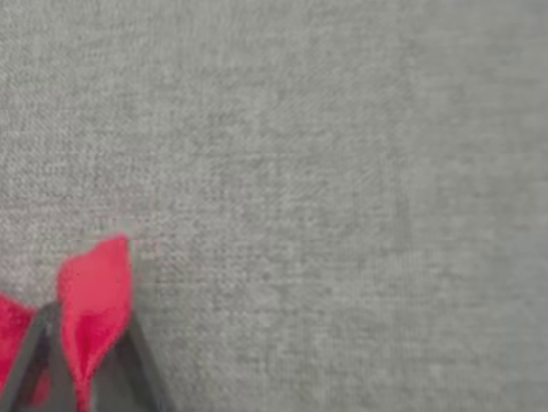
what is distance of the surface at (64, 149) to the camera
[A] 54.0 centimeters
[B] 19.0 centimeters
[C] 11.3 centimeters
[D] 32.1 centimeters
[C] 11.3 centimeters

I need the actual distance from the surface at (366, 237) to the surface at (482, 292), not the on-screen one. (in centimeters)
1.6 centimeters

depth check: the surface at (102, 42) vs the surface at (482, 292), which is farther
[A] the surface at (102, 42)
[B] the surface at (482, 292)
[A] the surface at (102, 42)

The surface at (505, 7) is less than 20 centimeters from camera, true?
[A] Yes
[B] No
[A] Yes

How far does the camera sit from the surface at (430, 247)?
[A] 5.5 centimeters
[B] 10.3 centimeters
[B] 10.3 centimeters

Where along the depth axis is the surface at (160, 229), counting from the camera?
[A] 18.4 centimeters
[B] 32.2 centimeters
[C] 56.5 centimeters
[D] 10.5 centimeters
[D] 10.5 centimeters

